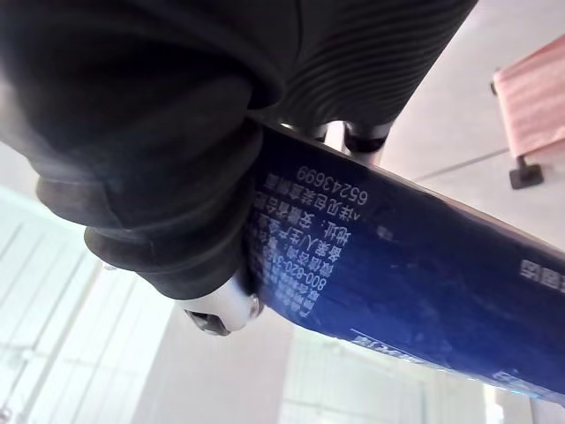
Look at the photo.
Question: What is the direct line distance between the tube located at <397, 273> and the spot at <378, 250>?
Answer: Approx. 1.0 cm

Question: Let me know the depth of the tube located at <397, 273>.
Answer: Approx. 8.9 cm

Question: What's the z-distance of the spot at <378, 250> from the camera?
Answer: Approx. 8.7 cm

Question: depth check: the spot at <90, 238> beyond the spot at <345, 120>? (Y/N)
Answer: N

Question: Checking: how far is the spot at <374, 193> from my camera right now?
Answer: Approx. 9.0 cm

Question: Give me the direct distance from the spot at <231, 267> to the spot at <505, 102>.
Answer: Approx. 85.7 cm

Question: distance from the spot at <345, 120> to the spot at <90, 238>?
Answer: Approx. 9.4 cm

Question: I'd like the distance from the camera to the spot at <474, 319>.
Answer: Approx. 8.9 cm

